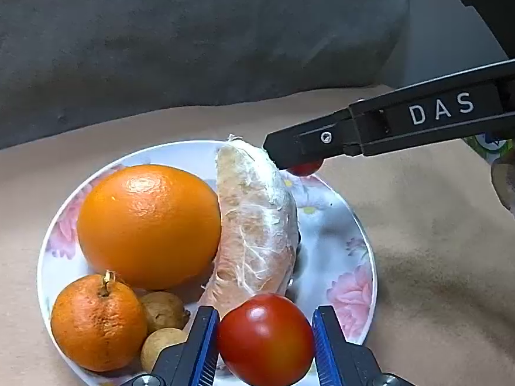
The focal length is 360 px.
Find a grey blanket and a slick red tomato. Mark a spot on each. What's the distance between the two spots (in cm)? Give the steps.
Grey blanket: pixel (8, 34), depth ≈ 18.5 cm
Slick red tomato: pixel (265, 337), depth ≈ 10.5 cm
Gap in the image plane ≈ 25.5 cm
Depth gap = 18.5 − 10.5 = 8.0 cm
Straight-line distance = √(gap in the image plane² + depth gap²) = √(25.5² + 8.0²) = 26.7 cm
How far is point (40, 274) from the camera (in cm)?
15.3
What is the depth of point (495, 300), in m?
0.22
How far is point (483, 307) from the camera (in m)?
0.21
